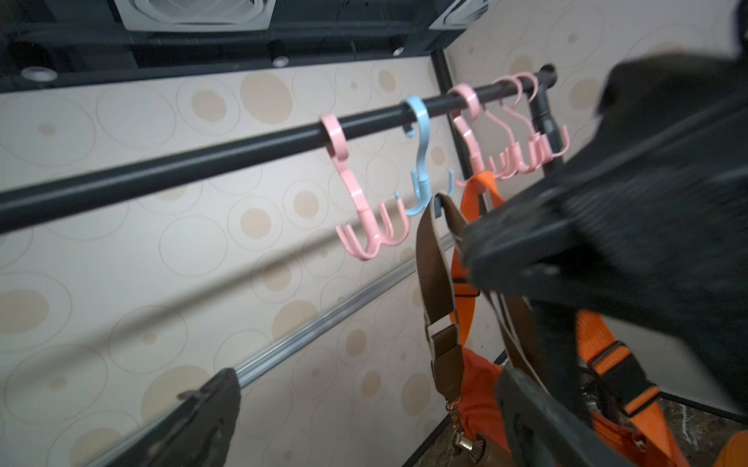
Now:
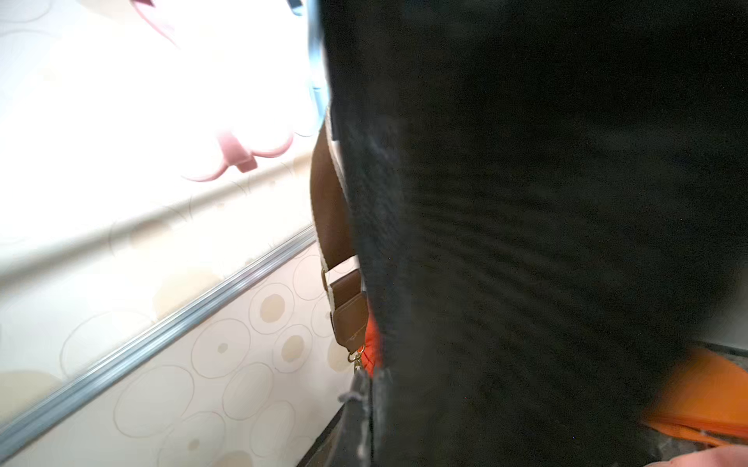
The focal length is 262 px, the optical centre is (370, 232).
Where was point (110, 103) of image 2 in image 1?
[262, 179]
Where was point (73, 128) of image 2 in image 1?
[240, 198]
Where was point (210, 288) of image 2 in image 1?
[311, 319]
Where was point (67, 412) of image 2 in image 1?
hidden
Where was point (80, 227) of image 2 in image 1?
[236, 266]
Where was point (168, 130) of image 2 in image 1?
[293, 195]
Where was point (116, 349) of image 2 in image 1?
[246, 360]
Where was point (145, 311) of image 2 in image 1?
[266, 333]
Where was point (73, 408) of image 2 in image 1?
hidden
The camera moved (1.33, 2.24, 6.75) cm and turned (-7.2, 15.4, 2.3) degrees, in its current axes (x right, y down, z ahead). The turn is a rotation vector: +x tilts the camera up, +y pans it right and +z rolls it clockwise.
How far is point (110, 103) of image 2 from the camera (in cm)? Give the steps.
Same point in image 1: (262, 179)
Lens distortion: small
Without the rotation = (262, 179) rotated by (7.2, -15.4, -2.3) degrees = (157, 138)
Parallax in x = 157 - 110 = 47 px
Pixels from centre = 157 - 370 = -213 px
Depth = (focal length * move right - pixels from centre * move ahead) / parallax = (262 * 1.33 - (-213) * 6.75) / 47 = (348.46 - (-1437.75)) / 47 = 1786.21 / 47 = 38.0 cm
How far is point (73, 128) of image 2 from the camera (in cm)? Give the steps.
Same point in image 1: (240, 198)
Lens distortion: small
Without the rotation = (240, 198) rotated by (7.2, -15.4, -2.3) degrees = (128, 161)
Parallax in x = 128 - 73 = 55 px
Pixels from centre = 128 - 370 = -242 px
Depth = (focal length * move right - pixels from centre * move ahead) / parallax = (262 * 1.33 - (-242) * 6.75) / 55 = (348.46 - (-1633.5)) / 55 = 1981.96 / 55 = 36.0 cm
